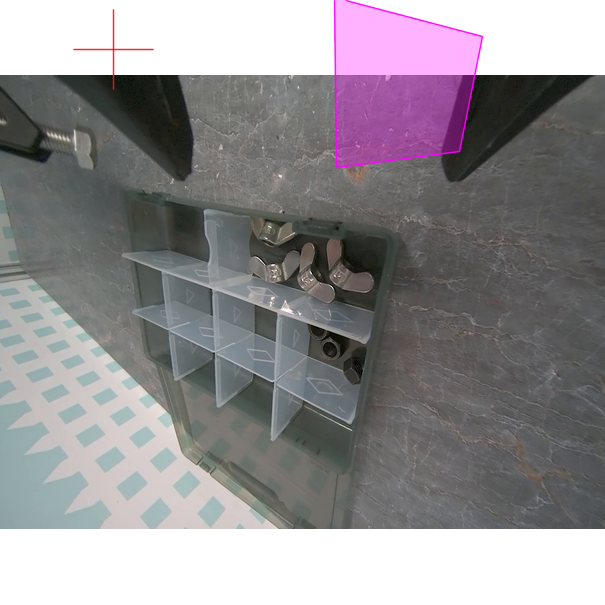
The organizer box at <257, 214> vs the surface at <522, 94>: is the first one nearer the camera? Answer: no
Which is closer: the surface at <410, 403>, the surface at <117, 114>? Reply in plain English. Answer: That would be the surface at <117, 114>.
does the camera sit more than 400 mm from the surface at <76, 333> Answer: yes
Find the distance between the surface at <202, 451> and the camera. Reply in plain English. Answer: About 443 mm.
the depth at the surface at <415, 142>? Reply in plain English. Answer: About 172 mm.
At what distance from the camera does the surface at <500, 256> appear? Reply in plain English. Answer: Roughly 161 mm.
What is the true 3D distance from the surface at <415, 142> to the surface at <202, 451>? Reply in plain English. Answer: ~502 mm
